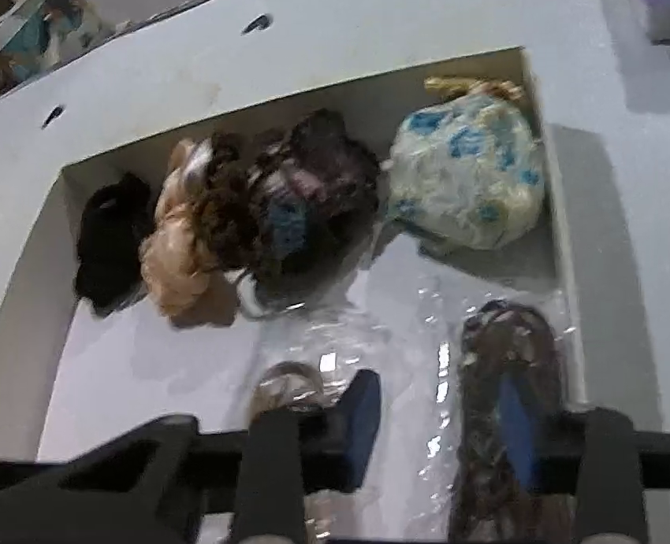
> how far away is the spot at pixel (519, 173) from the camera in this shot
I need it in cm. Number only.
23.2
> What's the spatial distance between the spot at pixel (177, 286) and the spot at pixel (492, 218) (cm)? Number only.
16.3
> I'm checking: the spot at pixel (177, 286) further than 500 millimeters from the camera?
no
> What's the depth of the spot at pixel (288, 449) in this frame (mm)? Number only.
82
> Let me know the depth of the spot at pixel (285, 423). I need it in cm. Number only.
9.0
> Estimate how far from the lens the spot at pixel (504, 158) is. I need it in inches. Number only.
9.1
